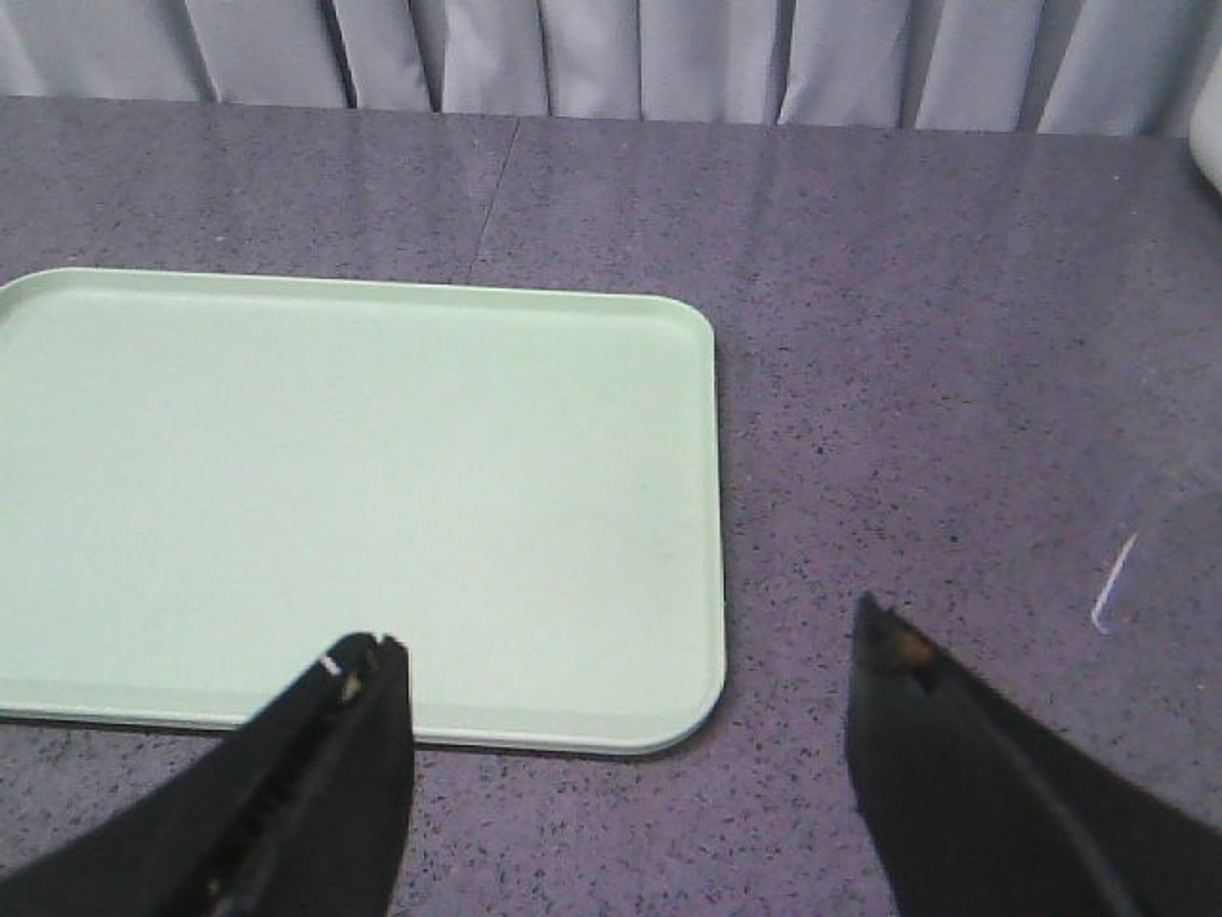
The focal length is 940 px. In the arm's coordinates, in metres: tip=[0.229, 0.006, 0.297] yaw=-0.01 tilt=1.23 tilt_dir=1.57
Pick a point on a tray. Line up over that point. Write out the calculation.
Tray: pixel (256, 469)
Where the gripper would land: below the picture
Error right in the picture ≈ -0.162 m
Error up in the picture ≈ 0.240 m
Picture right, in the arm's axes = (cos(yaw), sin(yaw)) = (cos(-0.01), sin(-0.01)) = (1.000, -0.010)
Picture up, in the arm's axes = (-sin(yaw), cos(yaw)) = (0.010, 1.000)
Move = error right · picture right + error up · picture up = -0.162 · (1.000, -0.010) + 0.240 · (0.010, 1.000) = (-0.160, 0.242) m
Target = tip + move = (0.229, 0.006) + (-0.160, 0.242) = (0.069, 0.248) m
Distance to move = √((-0.160)² + 0.242²) = 0.290 m
Lined up before the move (within 0.02 m)? 0.290 ≥ 0.02, so no
